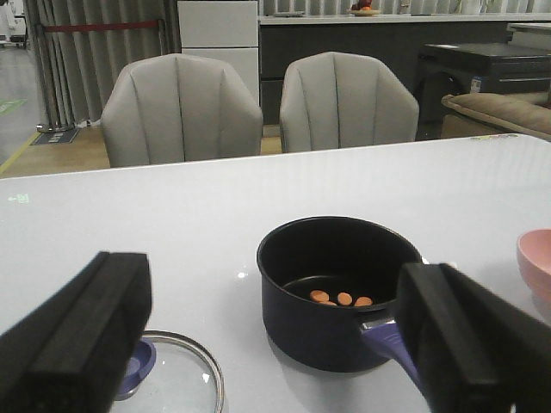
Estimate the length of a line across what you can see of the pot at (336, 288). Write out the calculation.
Real size ≈ 17.2 cm
Opposite edges: (304, 364), (351, 219)
Size in the image = √((351 - 304)² + (364 - 219)²) = 152 px
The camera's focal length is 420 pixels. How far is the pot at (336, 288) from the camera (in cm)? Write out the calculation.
Depth = focal length · real size / size in the image = 420 · 17.2 / 152 = 47.5 cm
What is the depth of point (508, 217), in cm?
69.9
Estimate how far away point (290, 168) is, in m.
0.901
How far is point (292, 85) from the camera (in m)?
1.359
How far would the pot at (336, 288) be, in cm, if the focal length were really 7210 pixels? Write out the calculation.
Depth = focal length · real size / size in the image = 7210 · 17.2 / 152 = 815.9 cm
